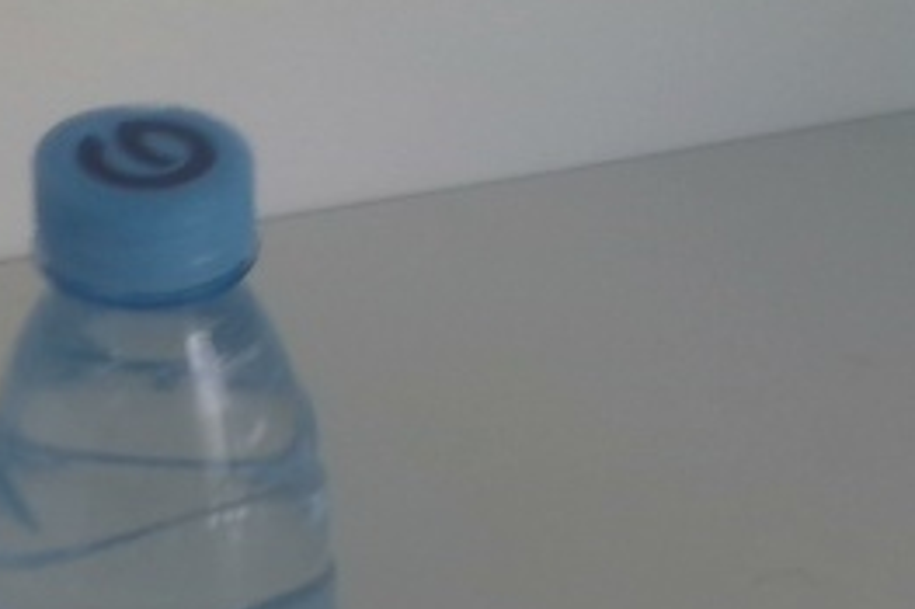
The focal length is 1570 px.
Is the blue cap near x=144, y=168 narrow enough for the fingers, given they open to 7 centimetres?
yes
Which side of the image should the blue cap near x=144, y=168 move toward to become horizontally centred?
right
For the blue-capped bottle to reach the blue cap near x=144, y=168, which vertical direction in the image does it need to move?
up
